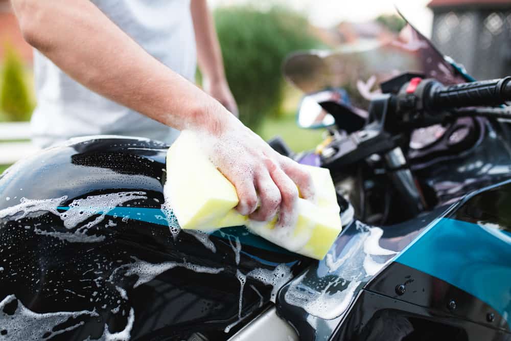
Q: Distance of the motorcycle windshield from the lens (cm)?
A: 145 centimetres.
